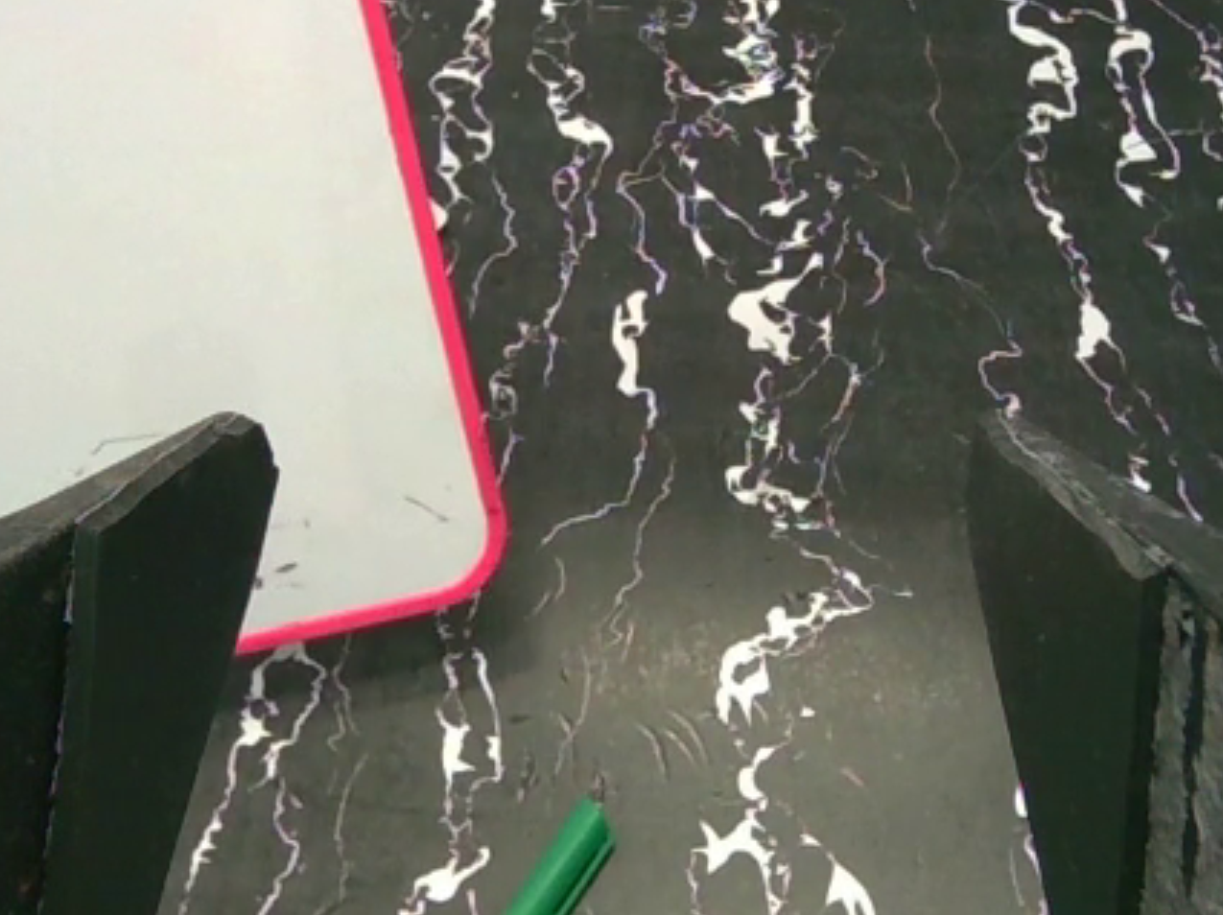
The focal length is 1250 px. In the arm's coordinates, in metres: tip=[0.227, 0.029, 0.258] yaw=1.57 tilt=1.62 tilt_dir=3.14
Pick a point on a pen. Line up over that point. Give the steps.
Pen: pixel (585, 841)
Where the gripper would land: below the picture
Gap right in the picture ≈ -0.035 m
Gap up in the picture ≈ 0.037 m
Picture right, in the arm's axes = (cos(yaw), sin(yaw)) = (cos(1.57), sin(1.57)) = (0.001, 1.000)
Picture up, in the arm's axes = (-sin(yaw), cos(yaw)) = (-1.000, 0.001)
Move = gap right × picture right + gap up × picture up = -0.035 × (0.001, 1.000) + 0.037 × (-1.000, 0.001) = (-0.037, -0.035) m
New position = tip + move = (0.227, 0.029) + (-0.037, -0.035) = (0.190, -0.006) m
Distance to move = √((-0.037)² + (-0.035)²) = 0.051 m
Already lined up (within 0.02 m)? 0.051 ≥ 0.02, so no
